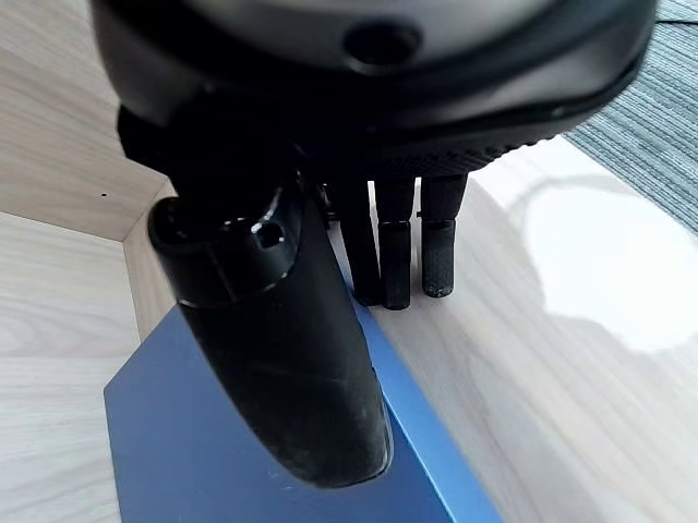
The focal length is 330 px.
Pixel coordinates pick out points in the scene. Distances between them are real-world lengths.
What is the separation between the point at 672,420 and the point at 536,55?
14.5cm

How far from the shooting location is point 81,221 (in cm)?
36.4

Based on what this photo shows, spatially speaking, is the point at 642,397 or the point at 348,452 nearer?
the point at 348,452

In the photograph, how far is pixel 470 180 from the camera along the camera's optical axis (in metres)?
0.18

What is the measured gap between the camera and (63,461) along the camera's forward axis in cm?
22.6

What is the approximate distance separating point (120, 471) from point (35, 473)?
0.05 meters

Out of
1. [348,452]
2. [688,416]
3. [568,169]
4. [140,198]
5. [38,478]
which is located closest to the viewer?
[348,452]

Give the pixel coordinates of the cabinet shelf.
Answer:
(567, 360)

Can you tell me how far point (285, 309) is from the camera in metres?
0.06

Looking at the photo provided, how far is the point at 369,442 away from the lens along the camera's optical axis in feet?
0.30

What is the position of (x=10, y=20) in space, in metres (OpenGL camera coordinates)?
(-0.235, 0.175, -0.221)

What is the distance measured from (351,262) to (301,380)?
0.300ft

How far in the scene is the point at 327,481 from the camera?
91 mm

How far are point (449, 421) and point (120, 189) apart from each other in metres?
0.39

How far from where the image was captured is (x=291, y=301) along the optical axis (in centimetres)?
6.2

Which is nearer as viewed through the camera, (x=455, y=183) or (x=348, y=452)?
(x=348, y=452)

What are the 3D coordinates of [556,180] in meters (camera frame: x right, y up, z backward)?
(0.102, 0.044, -0.161)

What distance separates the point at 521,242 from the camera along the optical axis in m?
0.16
